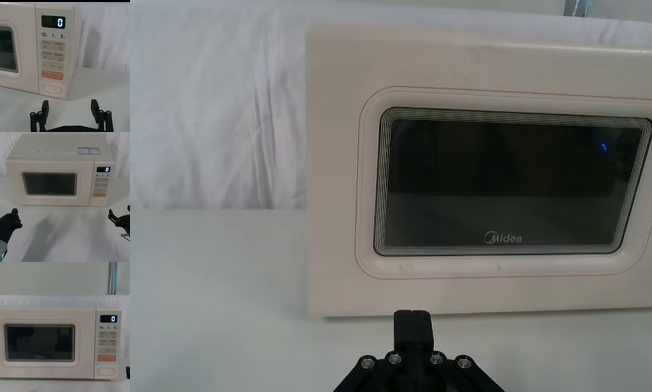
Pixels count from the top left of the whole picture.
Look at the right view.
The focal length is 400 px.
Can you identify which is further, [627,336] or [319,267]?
[627,336]

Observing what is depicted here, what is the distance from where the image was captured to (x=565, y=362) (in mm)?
329

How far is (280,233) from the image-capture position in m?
0.511

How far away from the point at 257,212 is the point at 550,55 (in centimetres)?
44.3

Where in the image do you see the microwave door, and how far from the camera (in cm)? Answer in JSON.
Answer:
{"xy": [506, 180], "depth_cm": 31.9}

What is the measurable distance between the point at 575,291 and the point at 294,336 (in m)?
0.256

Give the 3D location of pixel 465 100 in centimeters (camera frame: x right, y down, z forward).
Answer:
(5.3, -6.9, 28.1)

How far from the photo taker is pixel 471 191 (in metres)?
0.319

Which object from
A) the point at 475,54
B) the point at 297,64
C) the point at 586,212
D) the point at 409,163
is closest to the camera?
the point at 475,54

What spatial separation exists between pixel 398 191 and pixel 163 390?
22.5 cm

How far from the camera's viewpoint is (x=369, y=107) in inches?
10.84

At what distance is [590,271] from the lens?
0.358 meters

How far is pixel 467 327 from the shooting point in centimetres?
36.2

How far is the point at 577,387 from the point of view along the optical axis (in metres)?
0.307

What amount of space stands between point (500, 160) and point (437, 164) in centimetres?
5.2

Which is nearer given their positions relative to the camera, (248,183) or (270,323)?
(270,323)

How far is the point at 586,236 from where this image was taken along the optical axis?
352 mm

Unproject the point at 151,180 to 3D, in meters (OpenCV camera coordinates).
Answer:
(-0.374, -0.024, 0.608)
